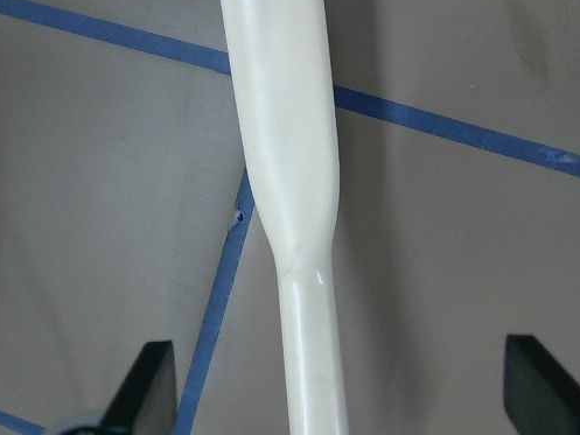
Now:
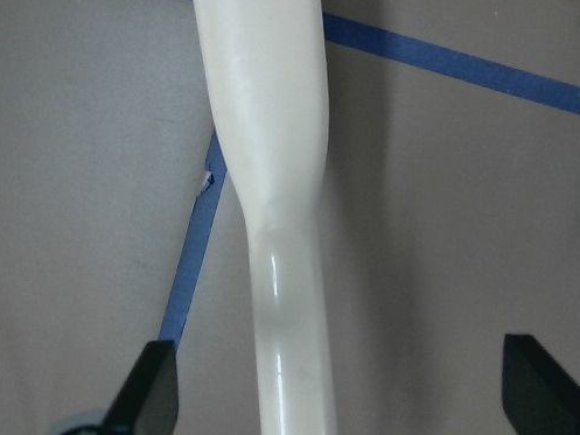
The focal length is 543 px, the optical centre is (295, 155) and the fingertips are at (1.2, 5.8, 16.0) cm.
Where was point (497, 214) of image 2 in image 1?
[476, 244]
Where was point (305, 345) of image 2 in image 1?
[322, 357]
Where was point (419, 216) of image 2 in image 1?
[412, 246]
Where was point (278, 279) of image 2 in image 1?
[301, 308]
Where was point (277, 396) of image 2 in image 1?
[301, 399]
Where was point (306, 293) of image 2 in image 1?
[323, 318]
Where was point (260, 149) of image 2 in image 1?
[287, 210]
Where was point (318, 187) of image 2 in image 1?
[331, 234]
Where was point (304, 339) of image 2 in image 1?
[321, 352]
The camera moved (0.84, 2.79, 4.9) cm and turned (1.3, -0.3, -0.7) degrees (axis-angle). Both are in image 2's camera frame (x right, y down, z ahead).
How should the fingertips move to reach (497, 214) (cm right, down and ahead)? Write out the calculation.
Same point in image 1: (476, 244)
Lens distortion: small
Corrected for the turn = (476, 244) rotated by (-1.3, 0.3, 0.7) degrees = (479, 259)
Disparity in y = 259 - 214 = 45 px
Pixels from centre = 259 - 155 = 104 px
Depth = (focal length × move down - pixels from centre × move ahead) / disparity = (543 × 2.79 - 104 × 4.9) / 45 = (1514.97 - 509.6) / 45 = 1005.37 / 45 = 22.3 cm
Right of the camera = (x - centre x) × depth / focal length = (497 - 295) × 22.3 / 543 = 8.3 cm
Down from the camera = (y - centre y) × depth / focal length = (214 - 155) × 22.3 / 543 = 2.4 cm
From the fingertips = (right, down, depth) - fingertips = (8.3, 2.4, 22.3) - (1.2, 5.8, 16.0) = (7.1, -3.4, 6.3) cm
Would closing now pinch that exact spot? no
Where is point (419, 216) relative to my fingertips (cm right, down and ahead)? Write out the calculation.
Same point in image 1: (412, 246)
Lens distortion: small
Corrected for the turn = (412, 246) rotated by (-1.3, 0.3, 0.7) degrees = (414, 260)
Disparity in y = 260 - 216 = 44 px
Pixels from centre = 260 - 155 = 105 px
Depth = (focal length × move down - pixels from centre × move ahead) / disparity = (543 × 2.79 - 105 × 4.9) / 44 = (1514.97 - 514.5) / 44 = 1000.47 / 44 = 22.7 cm
Right of the camera = (x - centre x) × depth / focal length = (419 - 295) × 22.7 / 543 = 5.2 cm
Down from the camera = (y - centre y) × depth / focal length = (216 - 155) × 22.7 / 543 = 2.6 cm
From the fingertips = (right, down, depth) - fingertips = (5.2, 2.6, 22.7) - (1.2, 5.8, 16.0) = (4.0, -3.2, 6.7) cm
Would closing now pinch that exact spot? no
